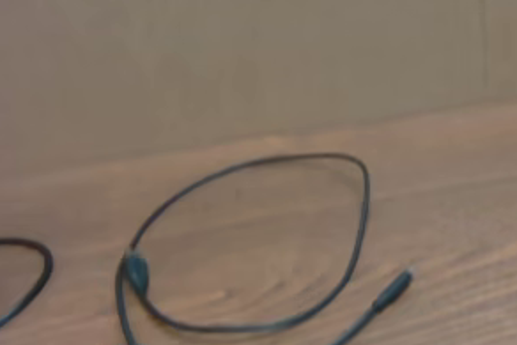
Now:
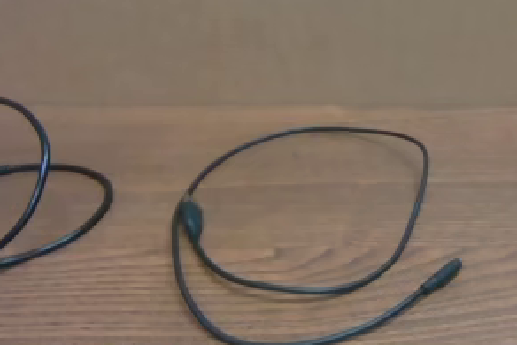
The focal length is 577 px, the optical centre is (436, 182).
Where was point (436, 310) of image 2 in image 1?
[391, 325]
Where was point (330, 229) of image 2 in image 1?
[278, 261]
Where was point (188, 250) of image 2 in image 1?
[136, 305]
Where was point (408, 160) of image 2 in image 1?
[349, 179]
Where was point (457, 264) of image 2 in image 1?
[407, 276]
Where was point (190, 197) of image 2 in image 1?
[133, 251]
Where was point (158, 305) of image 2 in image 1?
out of view
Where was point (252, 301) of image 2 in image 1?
out of view
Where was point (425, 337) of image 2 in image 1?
out of view
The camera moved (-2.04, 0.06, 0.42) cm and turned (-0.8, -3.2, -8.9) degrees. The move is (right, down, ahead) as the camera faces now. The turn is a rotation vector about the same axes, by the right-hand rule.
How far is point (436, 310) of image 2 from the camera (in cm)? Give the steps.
Match in image 1: (391, 325)
Lens distortion: small
Without the rotation = (391, 325) rotated by (0.8, 3.2, 8.9) degrees = (402, 310)
Parallax in x = 402 − 436 = -34 px
Pixels from centre = 402 − 436 = -34 px
Depth = (focal length × move right − pixels from centre × move ahead) / parallax = (577 × (-2.04) − (-34) × 0.42) / (-34) = (-1177.08 − (-14.28)) / (-34) = -1162.8 / (-34) = 34.2 cm
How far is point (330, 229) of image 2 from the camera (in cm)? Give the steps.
Match in image 1: (278, 261)
Lens distortion: small
Without the rotation = (278, 261) rotated by (0.8, 3.2, 8.9) degrees = (303, 229)
Parallax in x = 303 − 330 = -27 px
Pixels from centre = 303 − 436 = -133 px
Depth = (focal length × move right − pixels from centre × move ahead) / parallax = (577 × (-2.04) − (-133) × 0.42) / (-27) = (-1177.08 − (-55.86)) / (-27) = -1121.22 / (-27) = 41.5 cm
